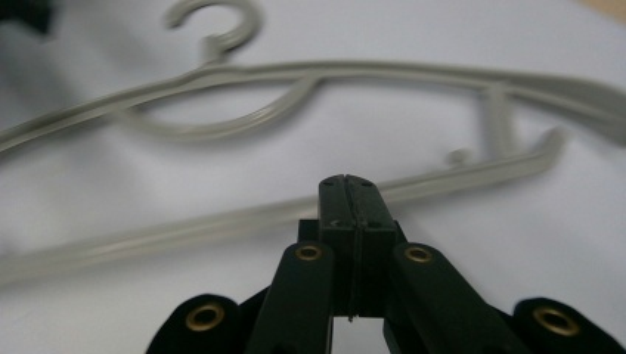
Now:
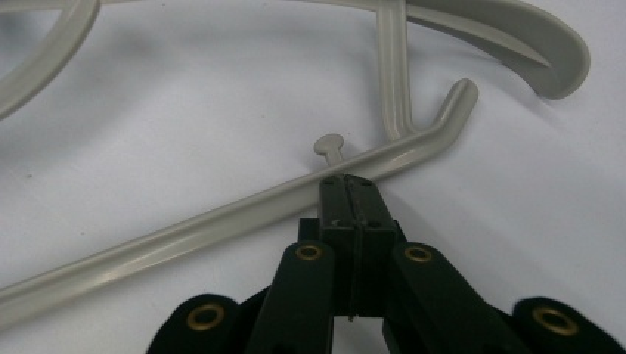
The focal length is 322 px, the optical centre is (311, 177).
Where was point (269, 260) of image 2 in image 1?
hidden
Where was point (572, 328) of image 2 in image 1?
on the gripper
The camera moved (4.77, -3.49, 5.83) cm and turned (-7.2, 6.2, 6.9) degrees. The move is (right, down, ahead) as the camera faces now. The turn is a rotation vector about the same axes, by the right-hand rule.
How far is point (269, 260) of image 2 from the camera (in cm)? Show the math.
Same point in image 1: hidden, so can't triangulate
Depth by eye ≈ 14.8 cm
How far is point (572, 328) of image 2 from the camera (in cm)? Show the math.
Same point in image 1: it moves with the camera, so can't triangulate
Depth by eye ≈ 5.5 cm
